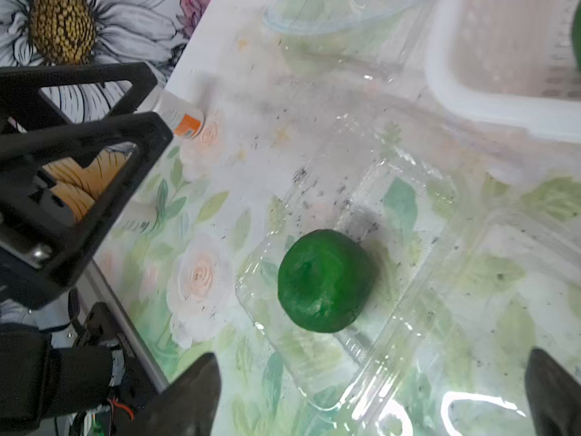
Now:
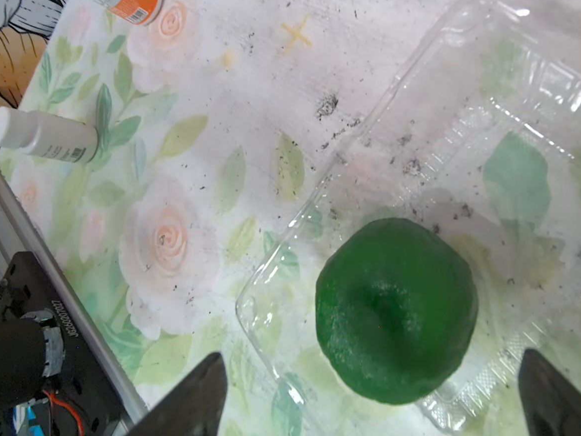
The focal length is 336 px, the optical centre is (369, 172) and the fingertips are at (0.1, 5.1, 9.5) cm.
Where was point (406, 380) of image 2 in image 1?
[320, 306]
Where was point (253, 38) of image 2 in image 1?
[257, 139]
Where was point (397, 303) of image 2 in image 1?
[316, 267]
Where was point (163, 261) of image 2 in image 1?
[196, 291]
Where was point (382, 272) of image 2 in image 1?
[310, 252]
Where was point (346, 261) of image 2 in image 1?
[293, 250]
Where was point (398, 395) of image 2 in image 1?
[319, 321]
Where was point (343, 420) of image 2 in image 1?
[307, 377]
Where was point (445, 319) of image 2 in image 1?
[341, 271]
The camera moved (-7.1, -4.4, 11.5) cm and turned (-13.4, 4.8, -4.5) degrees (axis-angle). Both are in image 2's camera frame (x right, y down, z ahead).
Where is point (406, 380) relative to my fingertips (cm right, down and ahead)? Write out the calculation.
Same point in image 1: (320, 306)
Lens distortion: small
With the camera's turn undone = (320, 306) rotated by (13.4, -4.8, 4.5) degrees = (288, 218)
Disparity in y = 218 − 380 = -162 px
Pixels from centre = 218 − 172 = 46 px
Depth = (focal length × move down − pixels from centre × move ahead) / disparity = (336 × (-4.4) − 46 × 11.5) / (-162) = (-1478.4 − 529) / (-162) = -2007.4 / (-162) = 12.4 cm
Right of the camera ≈ 1.4 cm
Down from the camera ≈ 7.1 cm
From the fingertips = (right, down, depth) − fingertips = (1.4, 7.1, 12.4) − (0.1, 5.1, 9.5) = (1.3, 2.0, 2.9) cm
Between the fingers? no
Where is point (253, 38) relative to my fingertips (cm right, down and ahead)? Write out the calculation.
Same point in image 1: (257, 139)
Lens distortion: small
With the camera's turn undone = (257, 139) rotated by (13.4, -4.8, 4.5) degrees = (224, 43)
Disparity in x = 224 − 253 = -29 px
Pixels from centre = 224 − 369 = -145 px
Depth = (focal length × move right − pixels from centre × move ahead) / disparity = (336 × (-7.1) − (-145) × 11.5) / (-29) = (-2385.6 − (-1667.5)) / (-29) = -718.1 / (-29) = 24.8 cm
Right of the camera ≈ -8.6 cm
Down from the camera ≈ -9.3 cm
From the fingertips = (right, down, depth) − fingertips = (-8.6, -9.3, 24.8) − (0.1, 5.1, 9.5) = (-8.7, -14.4, 15.3) cm
Between the fingers? no
